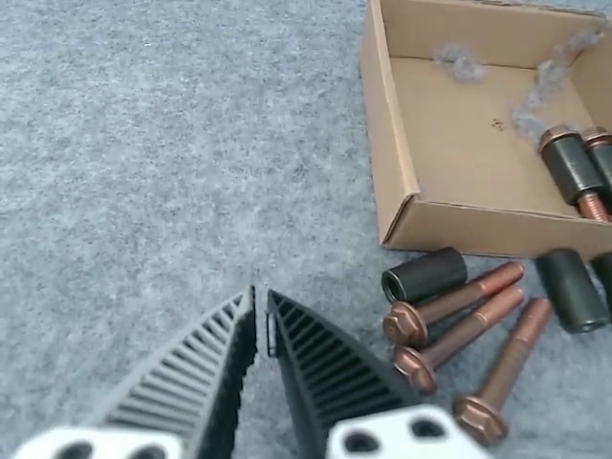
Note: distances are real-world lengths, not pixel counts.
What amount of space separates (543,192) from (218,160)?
0.552 ft

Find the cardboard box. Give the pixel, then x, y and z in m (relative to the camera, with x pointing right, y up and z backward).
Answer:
(387,125), at (0.040, 0.044, -0.189)

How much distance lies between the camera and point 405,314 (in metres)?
0.156

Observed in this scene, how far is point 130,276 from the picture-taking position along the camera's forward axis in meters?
0.173

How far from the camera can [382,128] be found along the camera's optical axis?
199 mm

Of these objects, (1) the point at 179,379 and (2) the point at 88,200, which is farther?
(2) the point at 88,200

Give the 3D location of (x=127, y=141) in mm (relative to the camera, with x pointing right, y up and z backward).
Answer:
(-82, 42, -210)

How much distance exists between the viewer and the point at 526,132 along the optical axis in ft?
0.820

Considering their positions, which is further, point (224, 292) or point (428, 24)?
point (428, 24)

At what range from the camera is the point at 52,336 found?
0.522ft

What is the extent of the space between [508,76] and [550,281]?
151mm

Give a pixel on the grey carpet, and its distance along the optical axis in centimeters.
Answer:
(144, 143), 21.0 centimeters

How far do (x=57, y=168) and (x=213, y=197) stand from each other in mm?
71

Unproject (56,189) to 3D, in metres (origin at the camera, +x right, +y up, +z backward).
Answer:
(-0.105, 0.016, -0.190)

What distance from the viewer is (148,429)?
3.19 inches

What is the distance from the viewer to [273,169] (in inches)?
8.18

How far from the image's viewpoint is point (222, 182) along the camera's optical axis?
0.656 feet

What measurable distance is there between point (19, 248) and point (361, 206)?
0.481ft

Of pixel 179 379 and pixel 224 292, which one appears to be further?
pixel 224 292
